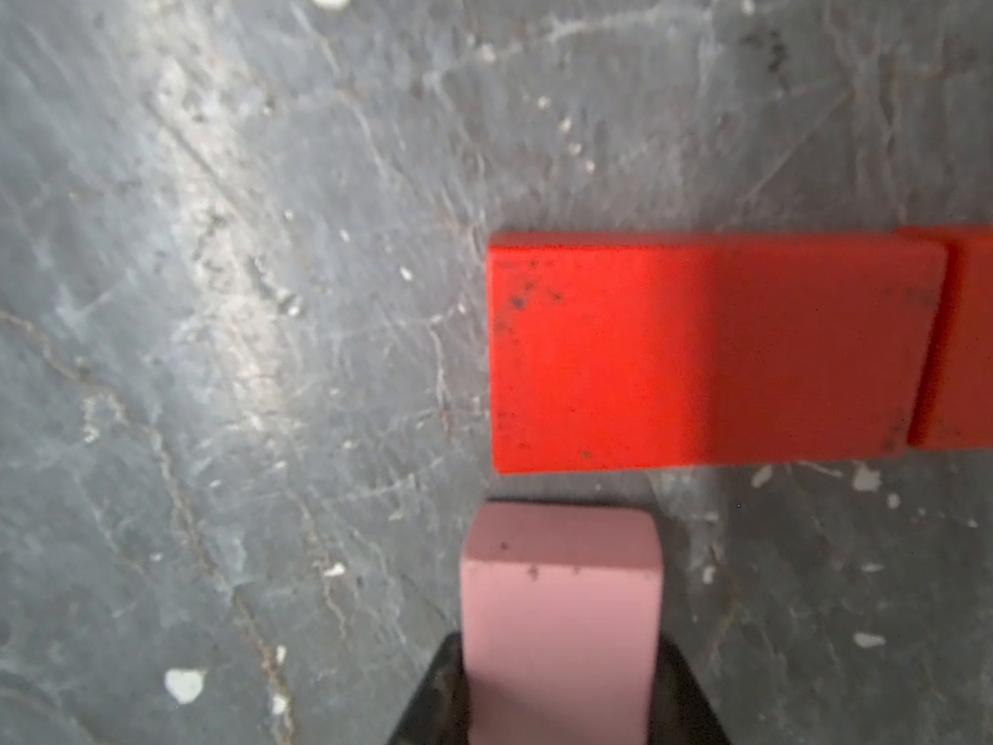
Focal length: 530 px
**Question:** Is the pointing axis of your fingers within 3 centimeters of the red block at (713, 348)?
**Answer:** No.

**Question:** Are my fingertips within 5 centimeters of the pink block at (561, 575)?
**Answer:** Yes.

